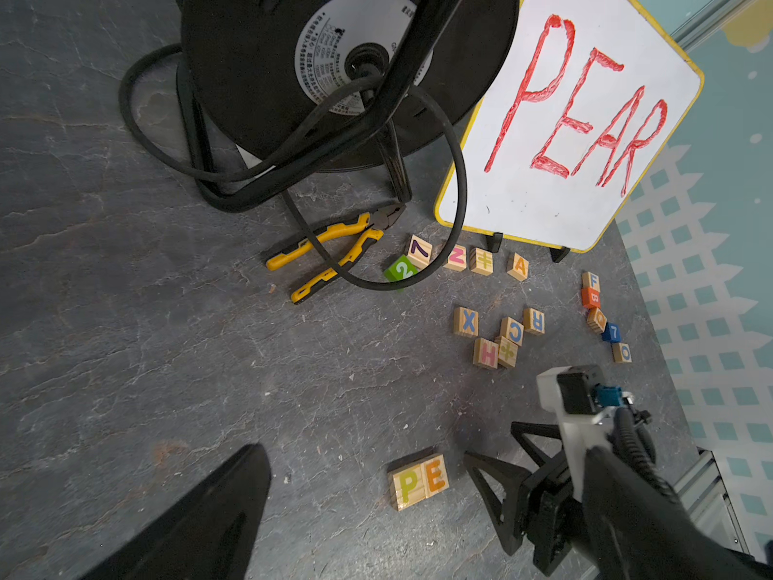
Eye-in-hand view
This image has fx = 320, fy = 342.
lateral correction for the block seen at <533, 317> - Right 15.9 centimetres.
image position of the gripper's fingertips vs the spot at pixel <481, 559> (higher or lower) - Higher.
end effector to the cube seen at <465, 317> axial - 27.8 centimetres.
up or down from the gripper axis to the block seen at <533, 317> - Down.
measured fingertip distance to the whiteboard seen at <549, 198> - 44.1 centimetres.
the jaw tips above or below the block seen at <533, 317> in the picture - Below.
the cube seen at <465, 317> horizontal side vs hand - Right.
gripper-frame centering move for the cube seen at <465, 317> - Right 5.3 centimetres, down 13.1 centimetres.
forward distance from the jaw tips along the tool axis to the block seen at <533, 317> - 33.3 centimetres.
